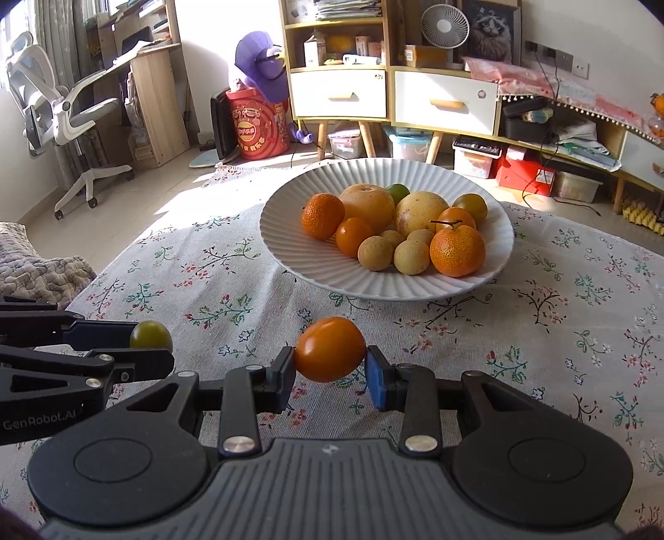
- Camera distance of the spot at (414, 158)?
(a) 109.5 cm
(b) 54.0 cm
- a
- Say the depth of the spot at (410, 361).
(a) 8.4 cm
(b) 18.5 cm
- b
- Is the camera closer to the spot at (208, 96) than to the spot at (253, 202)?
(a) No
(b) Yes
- a
